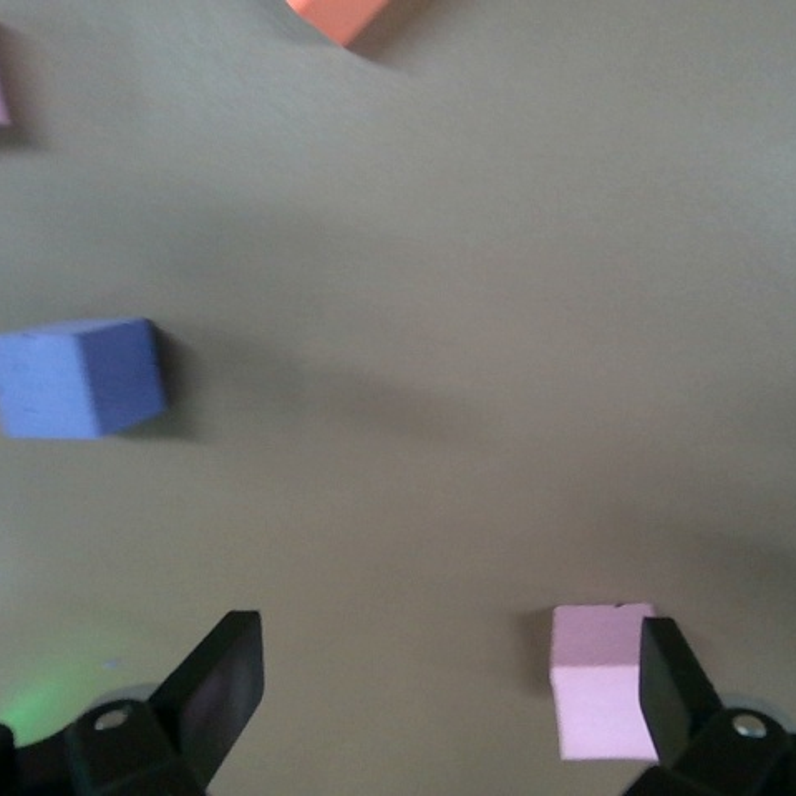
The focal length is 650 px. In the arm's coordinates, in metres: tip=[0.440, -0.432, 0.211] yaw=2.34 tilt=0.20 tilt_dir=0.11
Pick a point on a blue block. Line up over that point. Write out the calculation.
Blue block: at (77, 380)
Where the gripper would land: (521, 419)
Offset right in the image ≈ -0.235 m
Offset up in the image ≈ 0.035 m
Image right, in the arm's axes = (cos(yaw), sin(yaw)) = (cos(2.34), sin(2.34)) = (-0.696, 0.718)
Image up, in the arm's axes = (-sin(yaw), cos(yaw)) = (-0.718, -0.696)
Move = offset right · image right + offset up · image up = -0.235 · (-0.696, 0.718) + 0.035 · (-0.718, -0.696) = (0.138, -0.193) m
New position = tip + move = (0.440, -0.432) + (0.138, -0.193) = (0.578, -0.625) m
Distance to move = √(0.138² + (-0.193)²) = 0.237 m
Already lined up (within 0.02 m)? 0.237 ≥ 0.02, so no
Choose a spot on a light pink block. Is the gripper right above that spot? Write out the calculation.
Light pink block: at (596, 637)
Where the gripper would land: (521, 419)
Offset right in the image ≈ 0.044 m
Offset up in the image ≈ -0.122 m
Image right, in the arm's axes = (cos(yaw), sin(yaw)) = (cos(2.34), sin(2.34)) = (-0.696, 0.718)
Image up, in the arm's axes = (-sin(yaw), cos(yaw)) = (-0.718, -0.696)
Move = offset right · image right + offset up · image up = 0.044 · (-0.696, 0.718) + (-0.122) · (-0.718, -0.696) = (0.057, 0.117) m
New position = tip + move = (0.440, -0.432) + (0.057, 0.117) = (0.497, -0.315) m
Distance to move = √(0.057² + 0.117²) = 0.130 m
Lined up (within 0.02 m)? 0.130 ≥ 0.02, so no
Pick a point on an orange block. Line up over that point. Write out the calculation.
Orange block: at (342, 29)
Where the gripper would land: (521, 419)
Offset right in the image ≈ -0.085 m
Offset up in the image ≈ 0.207 m
Image right, in the arm's axes = (cos(yaw), sin(yaw)) = (cos(2.34), sin(2.34)) = (-0.696, 0.718)
Image up, in the arm's axes = (-sin(yaw), cos(yaw)) = (-0.718, -0.696)
Move = offset right · image right + offset up · image up = -0.085 · (-0.696, 0.718) + 0.207 · (-0.718, -0.696) = (-0.089, -0.205) m
New position = tip + move = (0.440, -0.432) + (-0.089, -0.205) = (0.351, -0.637) m
Distance to move = √((-0.089)² + (-0.205)²) = 0.223 m
Already lined up (within 0.02 m)? 0.223 ≥ 0.02, so no
